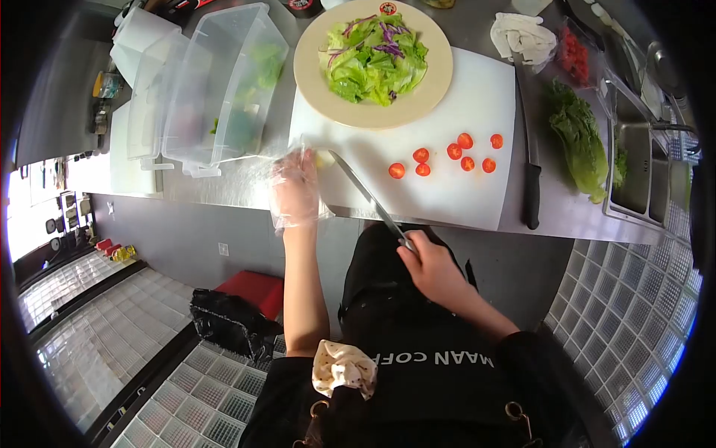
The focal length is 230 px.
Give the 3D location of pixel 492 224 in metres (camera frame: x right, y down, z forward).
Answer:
(0.246, 0.015, 0.369)

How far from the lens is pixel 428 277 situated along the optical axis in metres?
0.299

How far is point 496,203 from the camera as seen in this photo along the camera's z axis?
360mm

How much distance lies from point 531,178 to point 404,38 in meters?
0.341

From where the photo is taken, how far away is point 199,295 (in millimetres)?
1003

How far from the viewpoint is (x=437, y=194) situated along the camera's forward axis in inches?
14.71

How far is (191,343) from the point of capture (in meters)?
0.930

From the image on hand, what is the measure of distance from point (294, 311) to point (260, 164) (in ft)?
0.924

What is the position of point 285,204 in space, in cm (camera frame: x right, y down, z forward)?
(-10.1, -1.6, 31.0)

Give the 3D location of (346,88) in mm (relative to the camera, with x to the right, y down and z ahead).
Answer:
(-18, -195, 313)

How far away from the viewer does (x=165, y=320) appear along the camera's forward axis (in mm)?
1023

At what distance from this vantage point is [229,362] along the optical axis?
951 millimetres

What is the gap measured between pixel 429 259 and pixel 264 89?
0.418 metres

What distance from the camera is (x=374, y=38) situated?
0.894 feet

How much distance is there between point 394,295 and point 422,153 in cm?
26.5

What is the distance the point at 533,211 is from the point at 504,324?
0.735 ft

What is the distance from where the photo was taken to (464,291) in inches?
11.54

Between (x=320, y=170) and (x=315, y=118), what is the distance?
9.4 cm
